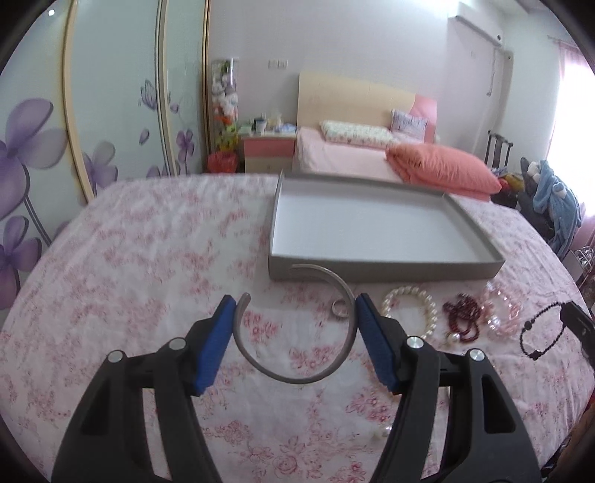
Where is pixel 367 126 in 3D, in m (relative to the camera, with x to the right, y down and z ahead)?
(0.670, -1.104, 1.902)

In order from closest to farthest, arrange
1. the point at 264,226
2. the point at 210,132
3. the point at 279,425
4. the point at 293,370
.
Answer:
the point at 279,425 → the point at 293,370 → the point at 264,226 → the point at 210,132

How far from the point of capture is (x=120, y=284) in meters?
0.20

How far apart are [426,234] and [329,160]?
1.18 m

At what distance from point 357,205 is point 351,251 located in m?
0.12

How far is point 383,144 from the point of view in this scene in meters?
1.66

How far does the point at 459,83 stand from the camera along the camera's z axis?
162.4 cm

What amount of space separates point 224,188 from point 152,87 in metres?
1.24

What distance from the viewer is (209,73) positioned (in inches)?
60.90

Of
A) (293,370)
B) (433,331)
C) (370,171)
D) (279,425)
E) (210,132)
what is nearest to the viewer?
(279,425)

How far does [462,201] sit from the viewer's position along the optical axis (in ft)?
1.45

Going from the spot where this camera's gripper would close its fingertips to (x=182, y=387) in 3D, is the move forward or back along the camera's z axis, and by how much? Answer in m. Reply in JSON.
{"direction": "back", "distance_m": 0.080}

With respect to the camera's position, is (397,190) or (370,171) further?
(370,171)

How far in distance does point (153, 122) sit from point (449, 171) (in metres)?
1.76

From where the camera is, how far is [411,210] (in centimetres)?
36.7

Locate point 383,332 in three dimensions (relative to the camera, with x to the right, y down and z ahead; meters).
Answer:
(0.033, 0.034, 0.077)

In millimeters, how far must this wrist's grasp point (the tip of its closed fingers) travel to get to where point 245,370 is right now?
83

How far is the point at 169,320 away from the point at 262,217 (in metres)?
0.19

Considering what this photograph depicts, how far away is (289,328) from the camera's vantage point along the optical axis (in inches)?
7.56

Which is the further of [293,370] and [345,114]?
[345,114]

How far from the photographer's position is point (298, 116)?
6.257 feet

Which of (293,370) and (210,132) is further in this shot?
(210,132)

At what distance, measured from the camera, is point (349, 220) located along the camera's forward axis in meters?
0.33

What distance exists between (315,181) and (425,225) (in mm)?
203

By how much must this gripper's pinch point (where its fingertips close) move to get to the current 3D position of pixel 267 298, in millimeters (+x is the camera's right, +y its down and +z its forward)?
(-28, 20, 86)

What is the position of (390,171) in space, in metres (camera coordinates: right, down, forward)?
(0.608, -0.465, 1.349)

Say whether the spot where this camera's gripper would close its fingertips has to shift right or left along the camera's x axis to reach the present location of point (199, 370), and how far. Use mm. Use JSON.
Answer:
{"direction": "left", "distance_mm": 32}
